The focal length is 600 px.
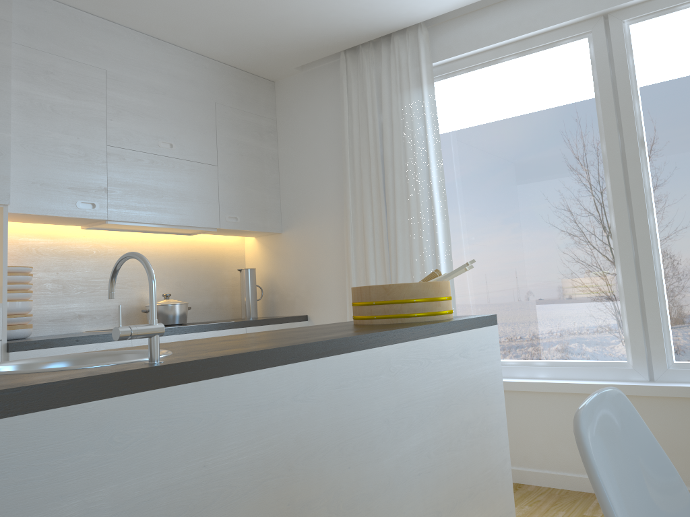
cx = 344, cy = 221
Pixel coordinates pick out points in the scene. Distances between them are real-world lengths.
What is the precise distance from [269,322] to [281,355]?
8.50 ft

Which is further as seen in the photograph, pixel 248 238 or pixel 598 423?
pixel 248 238

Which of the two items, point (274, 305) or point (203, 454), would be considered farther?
point (274, 305)

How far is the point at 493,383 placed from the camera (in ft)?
7.20

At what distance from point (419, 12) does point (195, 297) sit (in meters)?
2.38

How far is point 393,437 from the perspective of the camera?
1616 millimetres

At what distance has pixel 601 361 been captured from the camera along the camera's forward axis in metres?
3.10

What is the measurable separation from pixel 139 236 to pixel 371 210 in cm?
150

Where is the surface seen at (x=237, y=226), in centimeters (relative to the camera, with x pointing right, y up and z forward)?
(-72, -4, 401)

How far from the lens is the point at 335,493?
139cm

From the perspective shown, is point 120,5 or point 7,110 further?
point 120,5

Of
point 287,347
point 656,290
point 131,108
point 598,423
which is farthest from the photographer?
point 131,108

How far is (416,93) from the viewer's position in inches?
146

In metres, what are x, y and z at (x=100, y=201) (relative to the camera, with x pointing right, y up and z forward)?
(-1.32, 0.10, 3.21)

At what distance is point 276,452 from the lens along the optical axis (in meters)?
1.26

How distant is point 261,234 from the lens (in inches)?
172

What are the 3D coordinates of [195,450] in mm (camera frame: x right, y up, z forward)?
(-273, -421, 1091)

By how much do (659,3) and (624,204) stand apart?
3.40ft

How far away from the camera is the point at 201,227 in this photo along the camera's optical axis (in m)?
3.78

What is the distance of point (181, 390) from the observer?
1.08 metres

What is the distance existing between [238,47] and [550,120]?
6.54ft

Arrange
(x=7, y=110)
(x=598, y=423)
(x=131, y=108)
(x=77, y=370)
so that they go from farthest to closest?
(x=131, y=108), (x=7, y=110), (x=77, y=370), (x=598, y=423)

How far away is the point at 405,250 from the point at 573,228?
97 cm
